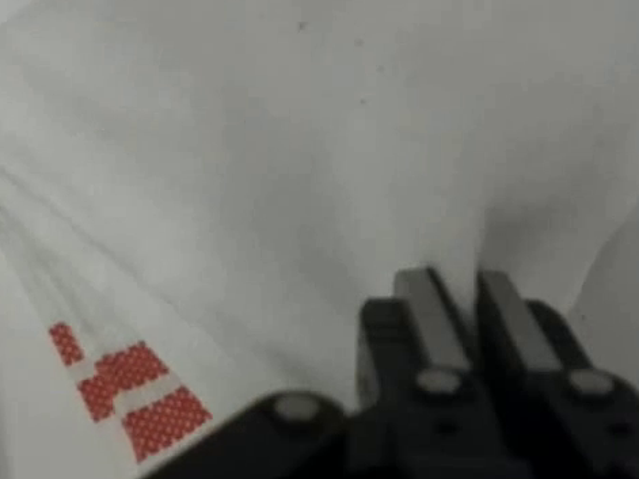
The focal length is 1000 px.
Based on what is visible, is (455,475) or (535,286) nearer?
(455,475)

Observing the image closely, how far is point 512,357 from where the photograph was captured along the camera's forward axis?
14.5 centimetres

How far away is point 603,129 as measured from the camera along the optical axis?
20.3 cm

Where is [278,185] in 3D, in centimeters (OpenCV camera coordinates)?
(-0.9, -1.2, 21.0)

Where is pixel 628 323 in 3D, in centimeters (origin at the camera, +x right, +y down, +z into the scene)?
(7.2, 2.0, 23.5)

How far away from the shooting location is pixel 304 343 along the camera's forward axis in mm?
208

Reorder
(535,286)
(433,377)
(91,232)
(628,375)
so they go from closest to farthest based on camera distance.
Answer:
1. (433,377)
2. (535,286)
3. (91,232)
4. (628,375)

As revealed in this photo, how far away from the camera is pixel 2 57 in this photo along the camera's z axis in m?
0.220

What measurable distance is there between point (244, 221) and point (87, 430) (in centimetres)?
6.8

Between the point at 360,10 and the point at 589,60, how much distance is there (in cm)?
4.9

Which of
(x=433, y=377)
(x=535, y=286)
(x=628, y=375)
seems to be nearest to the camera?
(x=433, y=377)

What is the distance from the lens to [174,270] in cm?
21.1

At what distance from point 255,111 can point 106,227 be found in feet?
0.134

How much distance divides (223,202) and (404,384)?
0.291 feet

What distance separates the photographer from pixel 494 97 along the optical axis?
20.5 cm

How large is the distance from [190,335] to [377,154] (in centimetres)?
5.6

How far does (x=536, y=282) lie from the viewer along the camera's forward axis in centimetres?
19.4

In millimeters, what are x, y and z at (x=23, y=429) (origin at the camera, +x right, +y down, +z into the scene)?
(-71, 45, 235)

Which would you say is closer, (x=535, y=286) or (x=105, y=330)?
(x=535, y=286)

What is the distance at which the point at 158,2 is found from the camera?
0.218m

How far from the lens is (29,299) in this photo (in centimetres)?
23.3

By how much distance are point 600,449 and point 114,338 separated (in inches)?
5.10

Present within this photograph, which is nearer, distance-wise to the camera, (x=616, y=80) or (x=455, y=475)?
(x=455, y=475)
